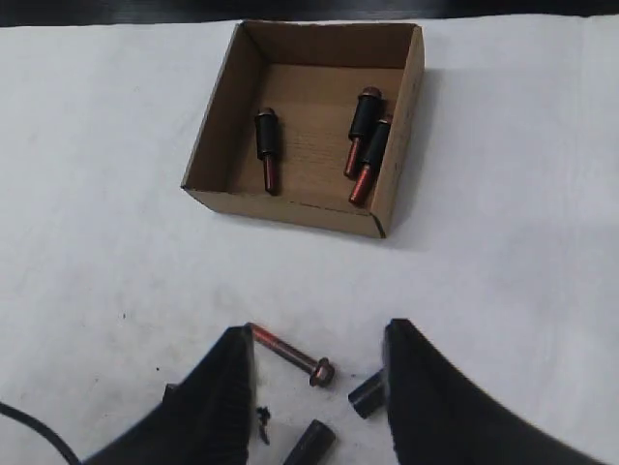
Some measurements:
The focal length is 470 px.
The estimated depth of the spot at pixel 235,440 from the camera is ten centimetres.
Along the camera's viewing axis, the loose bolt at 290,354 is thirty-three centimetres out.
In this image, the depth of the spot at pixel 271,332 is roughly thirty-four centimetres.
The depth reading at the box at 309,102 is forty centimetres.
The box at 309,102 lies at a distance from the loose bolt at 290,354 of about twenty-one centimetres.
